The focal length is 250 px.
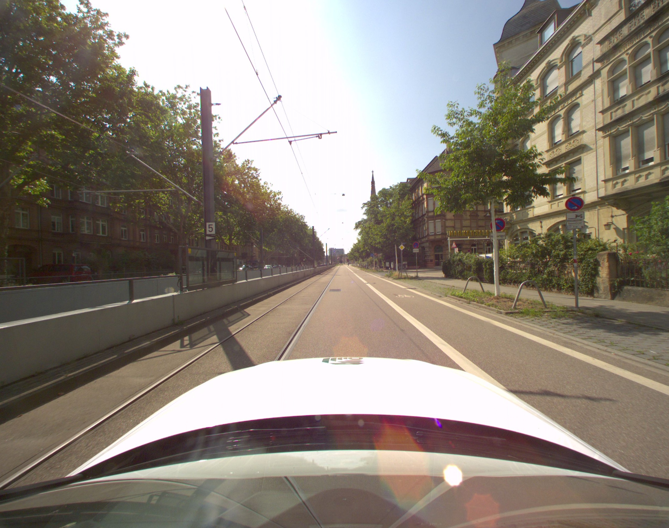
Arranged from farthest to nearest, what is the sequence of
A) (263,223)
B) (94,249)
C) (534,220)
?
(263,223), (94,249), (534,220)

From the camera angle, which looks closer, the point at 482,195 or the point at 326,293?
the point at 482,195

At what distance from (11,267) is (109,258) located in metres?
31.8

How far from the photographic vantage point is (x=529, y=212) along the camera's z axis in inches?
763

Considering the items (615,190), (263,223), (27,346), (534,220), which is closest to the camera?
(27,346)

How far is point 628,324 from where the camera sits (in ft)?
17.9

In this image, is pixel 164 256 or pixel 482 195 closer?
pixel 482 195

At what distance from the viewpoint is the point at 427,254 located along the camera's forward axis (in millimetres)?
42657

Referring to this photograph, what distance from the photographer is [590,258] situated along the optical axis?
8.69 m

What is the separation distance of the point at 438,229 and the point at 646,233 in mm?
30371

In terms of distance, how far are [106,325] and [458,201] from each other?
31.2ft

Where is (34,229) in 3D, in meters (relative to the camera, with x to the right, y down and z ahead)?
(-31.73, -3.41, 26.08)

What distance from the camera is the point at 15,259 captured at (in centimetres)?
941

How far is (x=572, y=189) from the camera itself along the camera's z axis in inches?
629

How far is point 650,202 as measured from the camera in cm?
1171

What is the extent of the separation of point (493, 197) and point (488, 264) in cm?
715

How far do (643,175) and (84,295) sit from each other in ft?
85.7

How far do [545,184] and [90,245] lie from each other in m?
43.7

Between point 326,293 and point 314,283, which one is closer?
point 326,293

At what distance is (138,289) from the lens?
14.7 metres

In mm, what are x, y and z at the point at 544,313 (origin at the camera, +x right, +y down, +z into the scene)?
(5450, 1351, 6651)

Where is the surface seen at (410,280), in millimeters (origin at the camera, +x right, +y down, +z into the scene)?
(5667, 1429, 19948)

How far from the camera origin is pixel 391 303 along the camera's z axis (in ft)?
30.3
